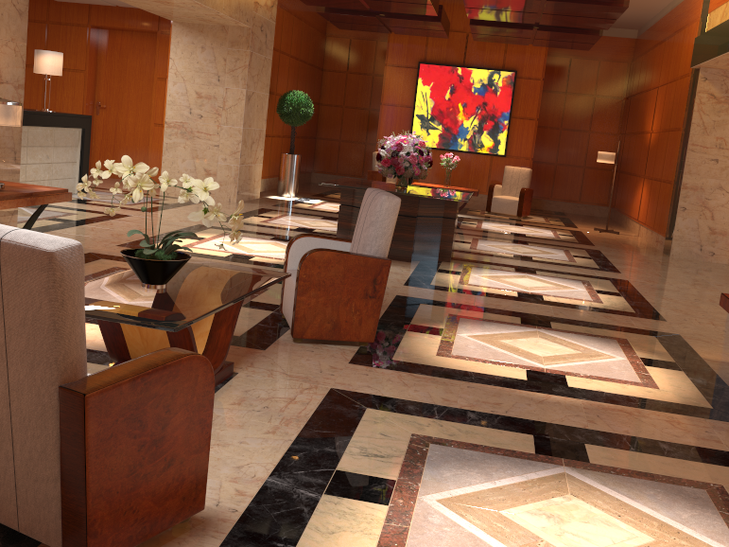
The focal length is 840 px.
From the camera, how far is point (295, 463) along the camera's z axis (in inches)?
132

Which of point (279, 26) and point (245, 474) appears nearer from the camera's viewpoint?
point (245, 474)

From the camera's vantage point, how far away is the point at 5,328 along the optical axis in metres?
2.30

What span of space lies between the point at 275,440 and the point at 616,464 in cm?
151

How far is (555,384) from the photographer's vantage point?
4922 millimetres

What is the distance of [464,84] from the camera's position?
55.7 ft

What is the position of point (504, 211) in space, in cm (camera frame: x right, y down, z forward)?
(272, -121, 1633)

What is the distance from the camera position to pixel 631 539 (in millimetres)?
3036

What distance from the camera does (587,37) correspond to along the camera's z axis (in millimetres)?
13983

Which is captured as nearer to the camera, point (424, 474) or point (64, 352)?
point (64, 352)

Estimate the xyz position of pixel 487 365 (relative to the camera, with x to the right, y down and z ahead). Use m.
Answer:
(0.75, 0.56, 5.17)

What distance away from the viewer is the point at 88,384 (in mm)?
2264

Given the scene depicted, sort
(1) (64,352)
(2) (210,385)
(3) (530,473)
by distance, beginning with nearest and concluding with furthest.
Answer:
(1) (64,352)
(2) (210,385)
(3) (530,473)

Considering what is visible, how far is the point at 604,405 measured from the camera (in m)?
4.62

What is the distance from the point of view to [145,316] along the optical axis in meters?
3.41

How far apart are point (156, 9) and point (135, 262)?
29.4 ft

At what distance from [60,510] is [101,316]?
1111 mm

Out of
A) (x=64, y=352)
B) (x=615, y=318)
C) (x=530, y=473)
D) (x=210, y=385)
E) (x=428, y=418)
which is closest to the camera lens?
(x=64, y=352)

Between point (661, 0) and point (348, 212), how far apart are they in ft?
28.6

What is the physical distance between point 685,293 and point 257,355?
5.77 meters

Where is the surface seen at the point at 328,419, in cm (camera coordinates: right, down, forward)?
(-17, 68, 390)

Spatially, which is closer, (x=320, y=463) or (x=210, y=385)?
(x=210, y=385)

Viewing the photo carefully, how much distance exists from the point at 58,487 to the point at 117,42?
13947 mm
